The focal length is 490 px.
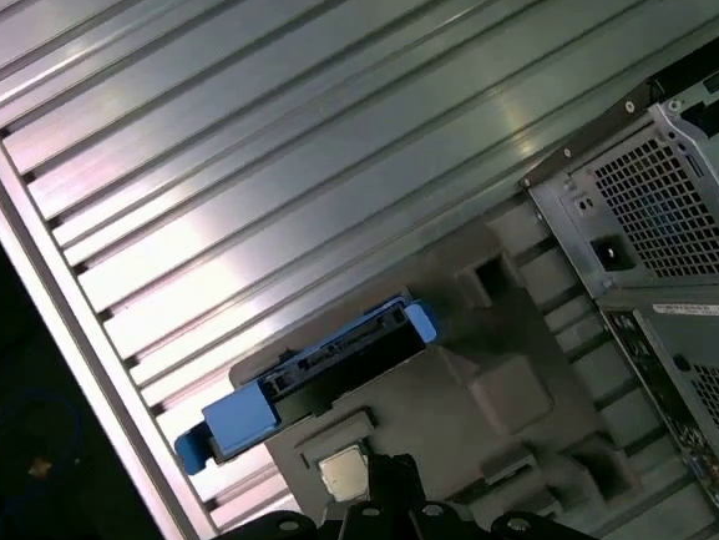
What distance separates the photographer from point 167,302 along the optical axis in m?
0.364

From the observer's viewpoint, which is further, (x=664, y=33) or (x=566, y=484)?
(x=664, y=33)

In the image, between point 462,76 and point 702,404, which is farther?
point 462,76

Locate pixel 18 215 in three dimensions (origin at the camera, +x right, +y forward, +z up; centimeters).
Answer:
(-25.9, 37.4, 4.1)

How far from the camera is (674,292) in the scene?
0.268 metres

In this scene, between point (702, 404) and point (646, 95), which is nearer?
point (646, 95)

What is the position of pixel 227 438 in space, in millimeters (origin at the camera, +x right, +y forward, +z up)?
(-54, 199, -68)

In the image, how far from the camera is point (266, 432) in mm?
198

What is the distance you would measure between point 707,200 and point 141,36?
38.7 centimetres

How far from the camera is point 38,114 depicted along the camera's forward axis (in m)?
0.375

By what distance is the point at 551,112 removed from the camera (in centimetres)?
36.9

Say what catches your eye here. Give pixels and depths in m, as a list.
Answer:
- disk (320, 369): 0.204 m

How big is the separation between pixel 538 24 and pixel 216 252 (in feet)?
0.977

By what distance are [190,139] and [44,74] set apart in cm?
12.3

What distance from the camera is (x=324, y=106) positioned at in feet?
1.221

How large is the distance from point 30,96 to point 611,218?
1.389 feet

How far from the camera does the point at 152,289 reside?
366mm

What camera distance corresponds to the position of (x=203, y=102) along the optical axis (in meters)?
0.373
